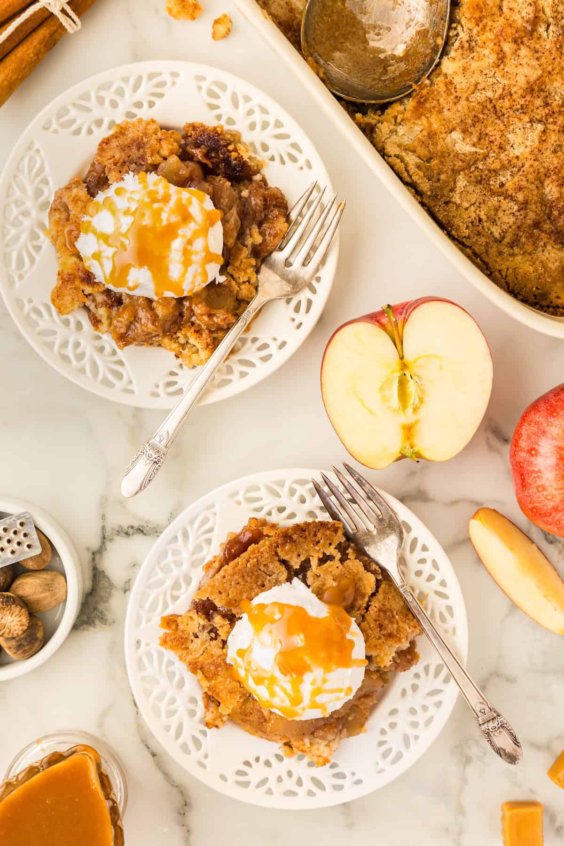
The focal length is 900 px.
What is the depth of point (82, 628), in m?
0.470
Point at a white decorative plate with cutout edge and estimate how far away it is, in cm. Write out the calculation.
Location: (234, 745)
Endpoints: (143, 565), (422, 753)
Apparent span = √((422 − 143)² + (753 − 565)²) = 336 px
Actual span ≈ 16.4 cm
Distance = focal length × actual span / apparent span = 900 × 16.4 / 336 = 43.9 cm
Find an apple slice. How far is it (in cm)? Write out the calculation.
Location: (408, 381)
Endpoints: (333, 427), (482, 334)
Apparent span = √((482 − 333)² + (427 − 334)²) = 176 px
Actual span ≈ 8.2 cm
Distance = focal length × actual span / apparent span = 900 × 8.2 / 176 = 41.9 cm
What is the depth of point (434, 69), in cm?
44.5
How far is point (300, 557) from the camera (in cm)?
43.6
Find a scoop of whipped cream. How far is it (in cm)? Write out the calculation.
Location: (152, 237)
Endpoints: (81, 227), (222, 249)
Apparent span = √((222 − 81)² + (249 − 227)²) = 143 px
Actual span ≈ 6.5 cm
Distance = focal length × actual span / apparent span = 900 × 6.5 / 143 = 40.9 cm
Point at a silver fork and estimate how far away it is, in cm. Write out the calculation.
Location: (269, 286)
Endpoints: (124, 494), (335, 194)
Apparent span = √((335 − 124)² + (494 − 194)²) = 367 px
Actual span ≈ 17.5 cm
Distance = focal length × actual span / apparent span = 900 × 17.5 / 367 = 42.9 cm
